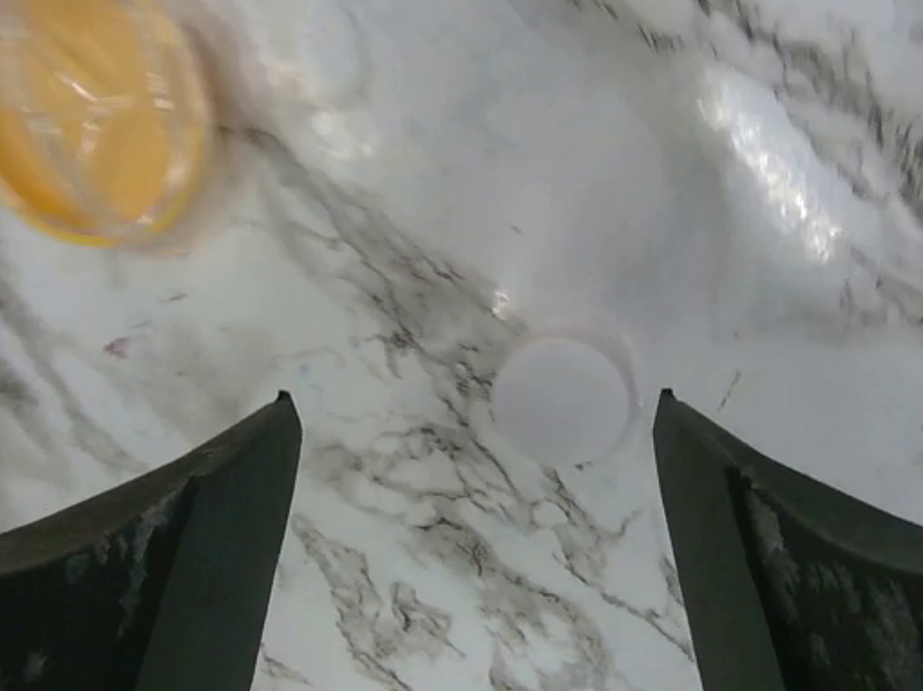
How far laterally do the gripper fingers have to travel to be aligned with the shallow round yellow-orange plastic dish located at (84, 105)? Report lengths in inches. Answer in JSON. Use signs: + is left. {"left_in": 4.4}
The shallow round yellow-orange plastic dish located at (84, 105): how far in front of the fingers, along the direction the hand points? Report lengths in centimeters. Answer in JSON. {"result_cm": 9.5}
